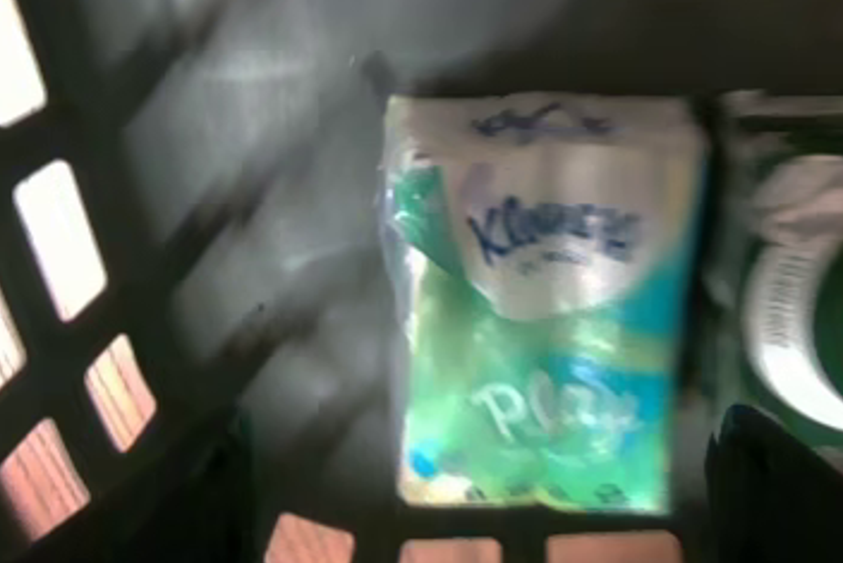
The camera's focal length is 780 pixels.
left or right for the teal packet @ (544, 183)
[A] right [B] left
A
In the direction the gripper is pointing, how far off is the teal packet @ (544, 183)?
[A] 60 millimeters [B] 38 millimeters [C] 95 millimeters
B
